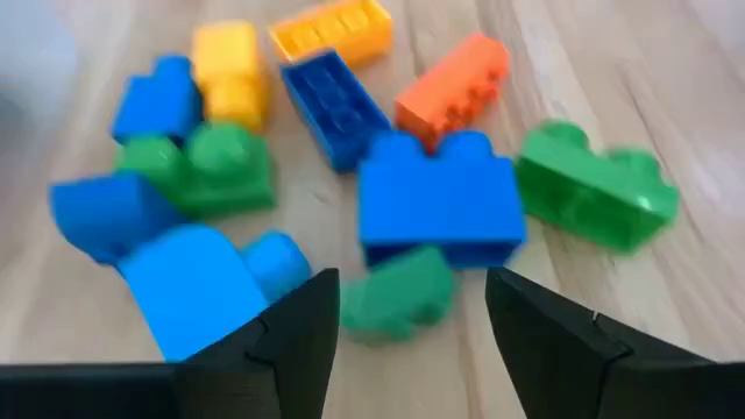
### Verify: TCP axis passes within 0.4 in of the small green block at pixel (396, 299). (yes/no)
No

### Verify: TCP axis passes within 2 in of the blue block at pixel (440, 200). (yes/no)
Yes

### How far must I push the gripper forward so the fingertips line up with the blue block at pixel (440, 200), in inches? No need to be exact. Reply in plain English.
The blue block at pixel (440, 200): 2 in.

### what's the forward distance to the small green block at pixel (396, 299) from the fingertips along the tool axis
(in inches) No need to be exact. Reply in plain English.
Estimated 1 in.

